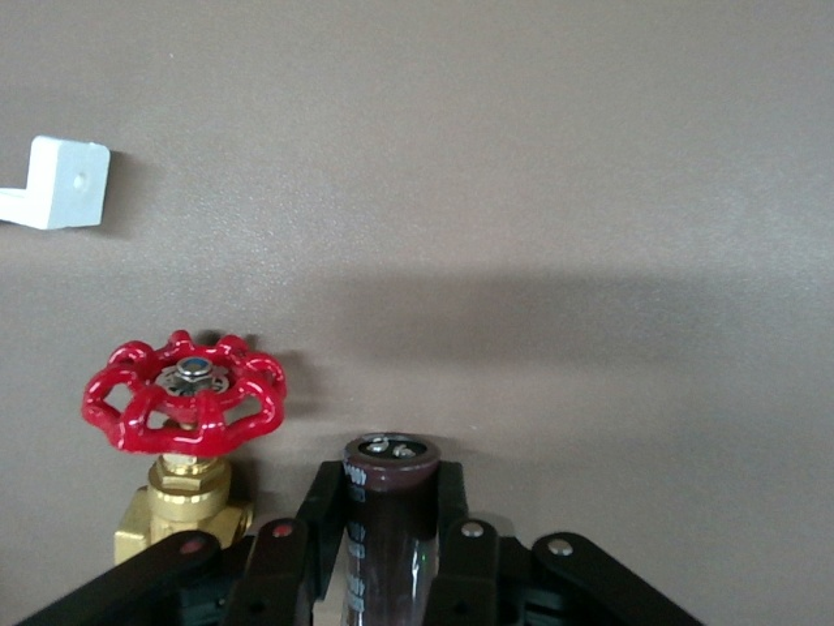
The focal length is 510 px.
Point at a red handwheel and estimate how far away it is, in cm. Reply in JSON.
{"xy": [184, 381], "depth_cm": 13.8}
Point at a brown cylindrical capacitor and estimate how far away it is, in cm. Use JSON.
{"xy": [388, 466], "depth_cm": 14.2}
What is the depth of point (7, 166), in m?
0.161
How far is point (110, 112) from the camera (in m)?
0.160
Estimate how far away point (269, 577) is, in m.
0.095
